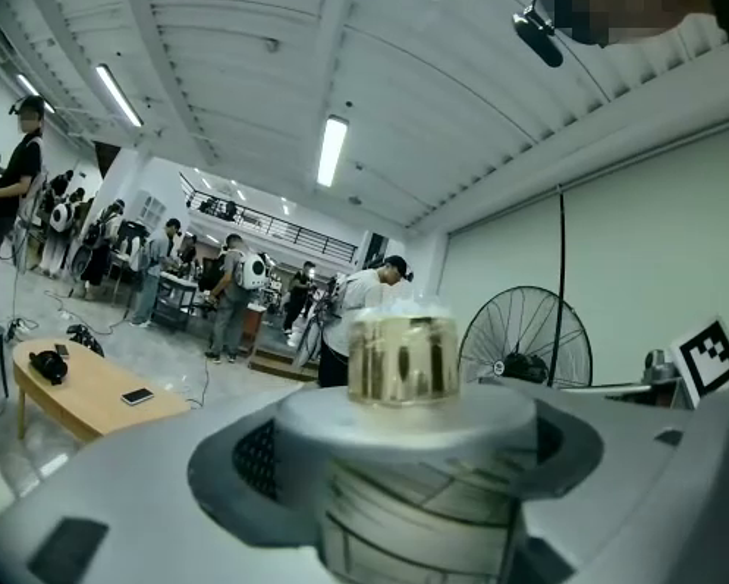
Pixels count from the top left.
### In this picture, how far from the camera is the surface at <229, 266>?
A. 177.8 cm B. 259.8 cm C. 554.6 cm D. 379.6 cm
B

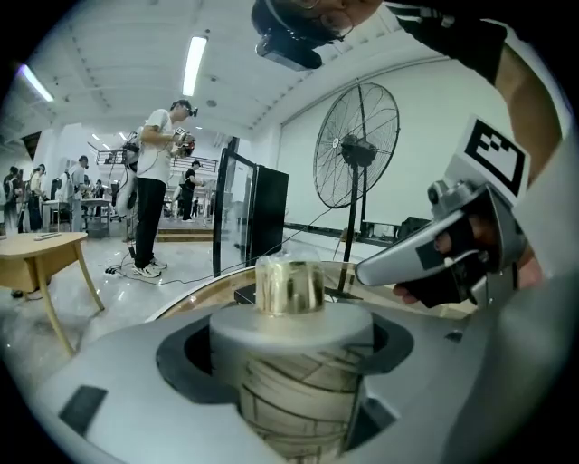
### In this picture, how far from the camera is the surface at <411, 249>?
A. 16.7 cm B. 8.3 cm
B

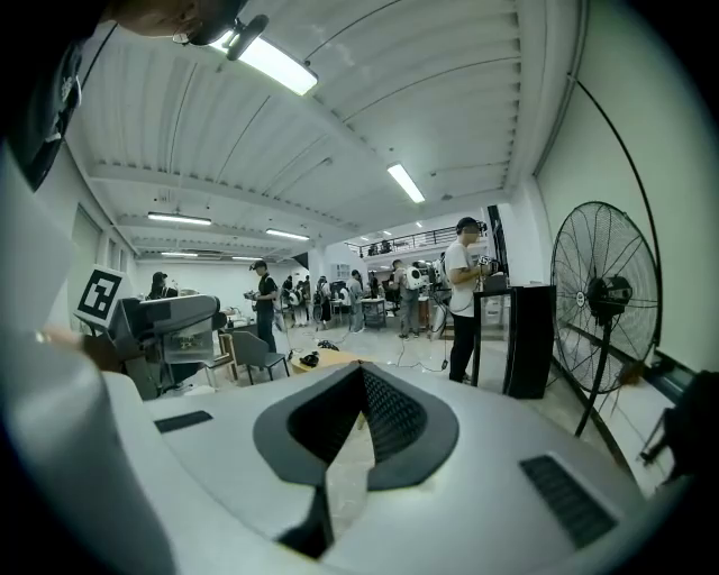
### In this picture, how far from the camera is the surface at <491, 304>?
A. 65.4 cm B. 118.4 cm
B

